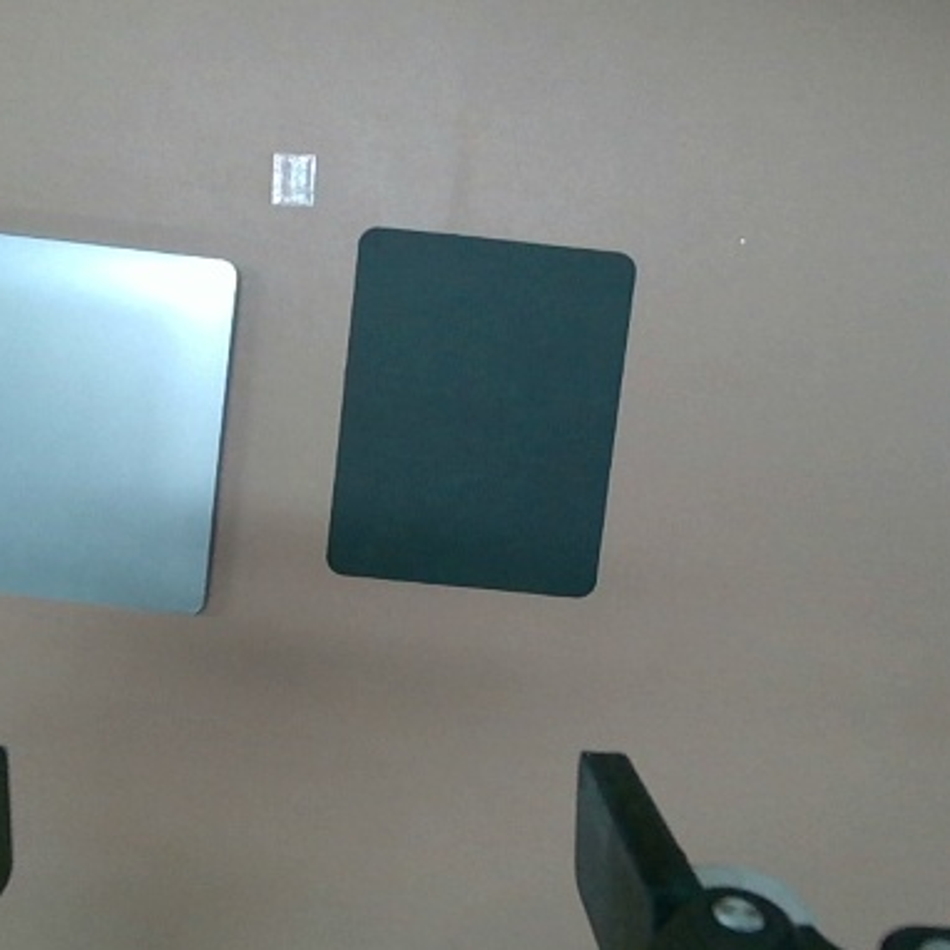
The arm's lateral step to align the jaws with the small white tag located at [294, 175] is 2.6cm left.
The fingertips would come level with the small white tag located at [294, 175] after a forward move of 41.2cm.
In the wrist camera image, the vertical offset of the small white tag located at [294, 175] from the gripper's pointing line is 16.2cm up.
